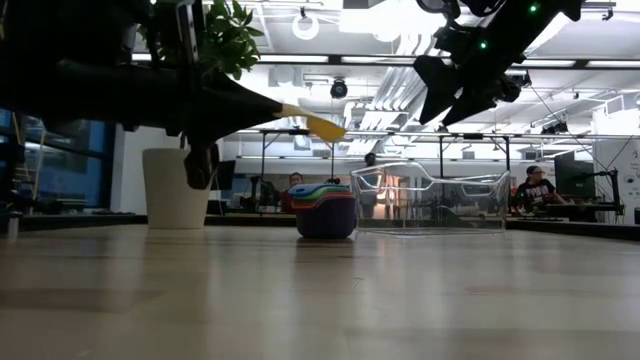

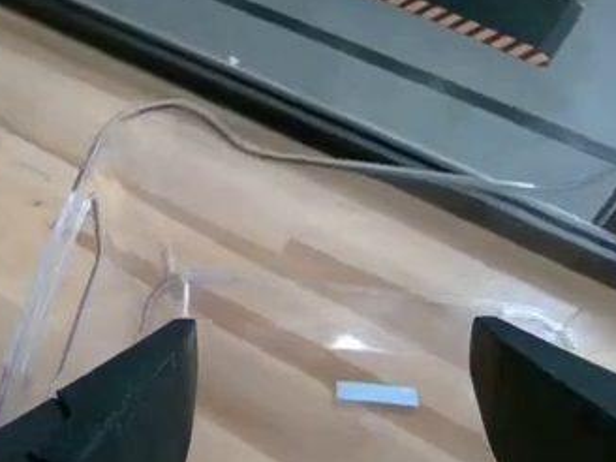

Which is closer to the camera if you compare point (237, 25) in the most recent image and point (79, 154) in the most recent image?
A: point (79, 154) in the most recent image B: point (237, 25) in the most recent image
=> A
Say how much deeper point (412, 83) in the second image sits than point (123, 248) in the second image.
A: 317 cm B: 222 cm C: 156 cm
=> C
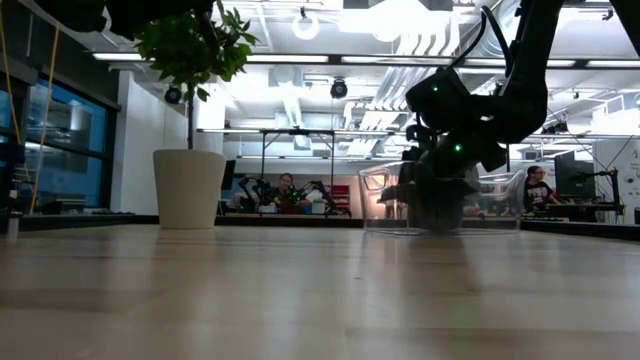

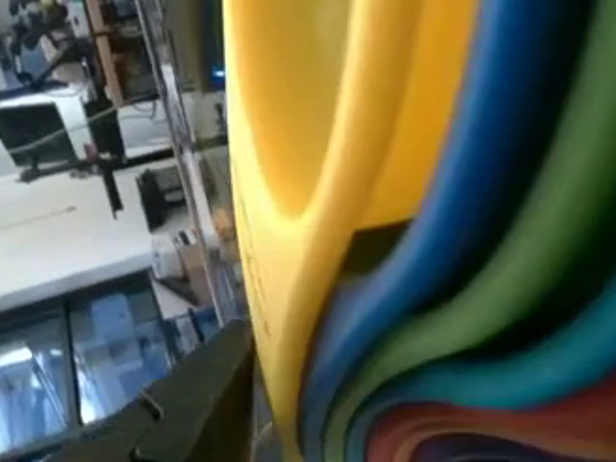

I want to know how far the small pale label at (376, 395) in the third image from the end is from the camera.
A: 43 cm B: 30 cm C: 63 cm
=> B
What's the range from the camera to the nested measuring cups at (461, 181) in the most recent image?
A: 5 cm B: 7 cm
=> A
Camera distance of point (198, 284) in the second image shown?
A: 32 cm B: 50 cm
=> A
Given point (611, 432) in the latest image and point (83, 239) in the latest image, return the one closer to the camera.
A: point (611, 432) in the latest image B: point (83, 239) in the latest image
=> A
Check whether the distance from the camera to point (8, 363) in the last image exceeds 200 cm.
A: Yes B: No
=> A
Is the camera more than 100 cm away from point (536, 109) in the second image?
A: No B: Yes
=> B
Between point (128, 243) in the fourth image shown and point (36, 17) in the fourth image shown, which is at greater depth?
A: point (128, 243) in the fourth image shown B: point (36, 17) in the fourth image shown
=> A
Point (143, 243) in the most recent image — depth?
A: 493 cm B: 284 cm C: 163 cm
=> A
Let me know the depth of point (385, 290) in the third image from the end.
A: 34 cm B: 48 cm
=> A
